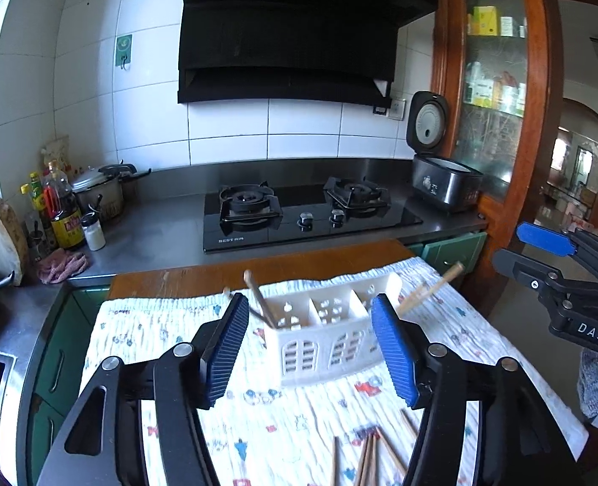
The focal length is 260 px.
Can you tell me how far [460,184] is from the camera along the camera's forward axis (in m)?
0.868

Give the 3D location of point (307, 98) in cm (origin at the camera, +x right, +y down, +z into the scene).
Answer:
(3.0, -57.2, 91.9)

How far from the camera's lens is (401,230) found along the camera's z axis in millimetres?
826

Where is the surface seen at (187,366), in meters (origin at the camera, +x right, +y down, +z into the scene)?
(-0.037, 0.041, 0.074)

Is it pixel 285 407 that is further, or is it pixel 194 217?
pixel 194 217

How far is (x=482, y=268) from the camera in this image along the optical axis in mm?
996

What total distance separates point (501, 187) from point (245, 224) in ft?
3.575

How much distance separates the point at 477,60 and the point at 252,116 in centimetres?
111.5

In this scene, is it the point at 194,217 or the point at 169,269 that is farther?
the point at 194,217

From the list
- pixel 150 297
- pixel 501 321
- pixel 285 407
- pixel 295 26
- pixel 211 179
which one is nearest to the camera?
pixel 285 407

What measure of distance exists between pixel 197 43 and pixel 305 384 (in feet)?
3.344

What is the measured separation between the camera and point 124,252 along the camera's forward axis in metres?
0.639

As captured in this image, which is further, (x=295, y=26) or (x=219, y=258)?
(x=295, y=26)

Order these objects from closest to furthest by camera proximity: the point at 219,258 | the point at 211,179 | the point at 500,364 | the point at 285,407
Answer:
the point at 500,364
the point at 285,407
the point at 219,258
the point at 211,179

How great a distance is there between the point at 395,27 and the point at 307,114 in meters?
0.587

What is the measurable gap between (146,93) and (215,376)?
1.086 meters

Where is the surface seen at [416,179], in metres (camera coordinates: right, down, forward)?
(0.507, -0.273, 1.023)

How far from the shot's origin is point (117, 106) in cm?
74.2

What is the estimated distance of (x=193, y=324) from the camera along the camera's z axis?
43.8 centimetres

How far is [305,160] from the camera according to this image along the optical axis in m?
1.094

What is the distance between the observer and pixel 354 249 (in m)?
0.687

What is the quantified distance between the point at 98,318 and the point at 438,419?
1.925ft

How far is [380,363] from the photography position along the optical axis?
37.9 centimetres
